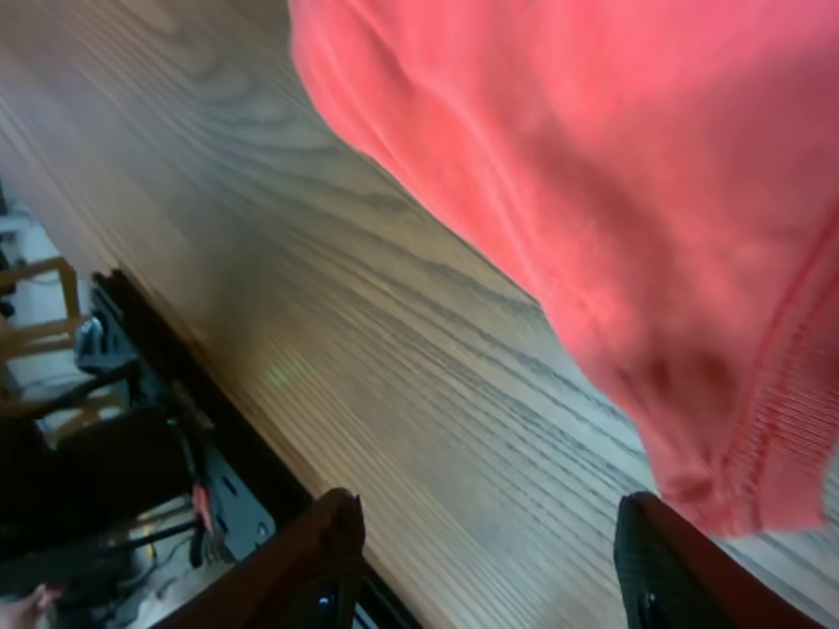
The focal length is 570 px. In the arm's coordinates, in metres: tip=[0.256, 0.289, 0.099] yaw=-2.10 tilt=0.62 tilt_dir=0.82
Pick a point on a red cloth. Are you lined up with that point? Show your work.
Red cloth: at (724, 166)
Going straight down, the gripper lands at: (624, 394)
Offset right in the image ~ 0.017 m
Offset up in the image ~ 0.055 m
Image right, in the arm's axes = (cos(yaw), sin(yaw)) = (cos(-2.10), sin(-2.10)) = (-0.505, -0.863)
Image up, in the arm's axes = (-sin(yaw), cos(yaw)) = (0.863, -0.505)
Move = offset right * image right + offset up * image up = 0.017 * (-0.505, -0.863) + 0.055 * (0.863, -0.505) = (0.039, -0.042) m
Target = tip + move = (0.256, 0.289) + (0.039, -0.042) = (0.295, 0.247) m
Distance to move = sqrt(0.039**2 + (-0.042)**2) = 0.057 m
Lined up (within 0.02 m)? 0.057 >= 0.02, so no
